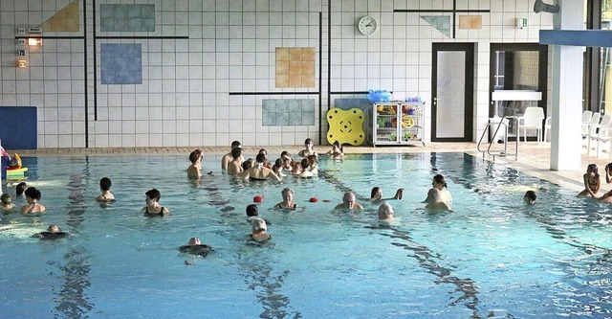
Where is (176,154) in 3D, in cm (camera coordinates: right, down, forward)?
(-272, -10, 2122)

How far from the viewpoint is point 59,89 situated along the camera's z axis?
22016mm

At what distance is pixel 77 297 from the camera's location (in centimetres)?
957

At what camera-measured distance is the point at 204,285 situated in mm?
10047

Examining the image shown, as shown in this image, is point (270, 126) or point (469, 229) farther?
point (270, 126)

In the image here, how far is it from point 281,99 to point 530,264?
40.9ft

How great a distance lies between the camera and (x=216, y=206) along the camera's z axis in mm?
14977

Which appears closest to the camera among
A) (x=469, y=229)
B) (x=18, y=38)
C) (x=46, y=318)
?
(x=46, y=318)

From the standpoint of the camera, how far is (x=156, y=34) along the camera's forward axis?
2223cm

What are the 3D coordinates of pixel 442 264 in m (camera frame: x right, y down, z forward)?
(1.48, 1.14, 10.99)

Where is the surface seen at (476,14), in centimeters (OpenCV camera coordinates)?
(390, -330, 2309)

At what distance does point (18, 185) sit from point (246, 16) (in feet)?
28.0

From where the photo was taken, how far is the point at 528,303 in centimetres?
935

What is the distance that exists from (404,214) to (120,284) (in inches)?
208

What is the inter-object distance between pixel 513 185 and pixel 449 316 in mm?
8529

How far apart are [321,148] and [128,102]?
14.4 feet

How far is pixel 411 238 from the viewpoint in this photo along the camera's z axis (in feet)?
41.1

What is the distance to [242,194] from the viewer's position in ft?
52.6

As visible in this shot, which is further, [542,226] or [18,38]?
[18,38]

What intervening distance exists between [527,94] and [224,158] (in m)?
8.33

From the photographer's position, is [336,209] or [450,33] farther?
[450,33]

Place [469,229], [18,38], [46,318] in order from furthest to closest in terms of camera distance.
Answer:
[18,38] → [469,229] → [46,318]

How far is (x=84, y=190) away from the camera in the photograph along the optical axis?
16531 millimetres
